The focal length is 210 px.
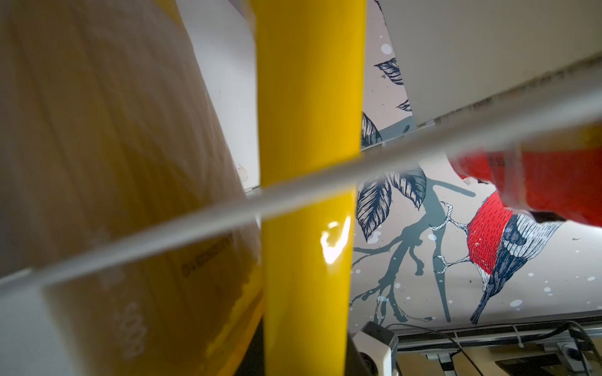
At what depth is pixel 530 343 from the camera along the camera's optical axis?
535mm

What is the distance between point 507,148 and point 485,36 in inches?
2.55

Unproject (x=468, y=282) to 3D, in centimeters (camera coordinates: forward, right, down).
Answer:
(54.3, 43.5, 23.8)

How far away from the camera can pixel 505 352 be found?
66.7cm

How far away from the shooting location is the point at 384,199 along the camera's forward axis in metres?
0.504

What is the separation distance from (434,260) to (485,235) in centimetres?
12.2

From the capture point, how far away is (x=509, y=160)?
0.429 ft

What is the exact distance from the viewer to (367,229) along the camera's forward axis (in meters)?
0.545

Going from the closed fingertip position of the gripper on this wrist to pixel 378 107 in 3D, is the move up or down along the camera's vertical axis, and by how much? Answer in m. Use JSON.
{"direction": "up", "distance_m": 0.196}

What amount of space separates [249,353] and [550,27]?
0.483ft

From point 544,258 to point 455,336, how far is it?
29.3cm

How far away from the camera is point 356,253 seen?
0.579 metres

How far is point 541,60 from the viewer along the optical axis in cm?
8.2

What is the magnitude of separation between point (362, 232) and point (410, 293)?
229 mm

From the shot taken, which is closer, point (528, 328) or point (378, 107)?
point (378, 107)

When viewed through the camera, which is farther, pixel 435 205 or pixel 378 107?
pixel 435 205

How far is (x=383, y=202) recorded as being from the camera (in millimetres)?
507

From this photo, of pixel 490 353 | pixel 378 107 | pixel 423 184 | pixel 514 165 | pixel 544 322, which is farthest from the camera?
pixel 490 353

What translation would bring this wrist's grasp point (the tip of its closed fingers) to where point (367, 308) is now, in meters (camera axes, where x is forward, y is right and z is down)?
(0.551, 0.208, 0.305)

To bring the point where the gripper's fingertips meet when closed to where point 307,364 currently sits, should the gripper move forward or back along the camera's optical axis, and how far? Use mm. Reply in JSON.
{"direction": "back", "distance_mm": 39}

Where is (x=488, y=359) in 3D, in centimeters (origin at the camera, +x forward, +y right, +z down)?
(67.9, 60.5, 53.0)

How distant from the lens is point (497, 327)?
1.855 ft

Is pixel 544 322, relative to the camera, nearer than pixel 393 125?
No

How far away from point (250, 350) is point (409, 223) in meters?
0.529

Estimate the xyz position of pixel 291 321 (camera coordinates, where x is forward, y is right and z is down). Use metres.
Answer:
(0.054, -0.002, 0.033)

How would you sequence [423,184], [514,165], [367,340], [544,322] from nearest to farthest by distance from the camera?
[514,165] < [367,340] < [423,184] < [544,322]

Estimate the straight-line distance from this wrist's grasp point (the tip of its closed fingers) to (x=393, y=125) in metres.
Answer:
0.431
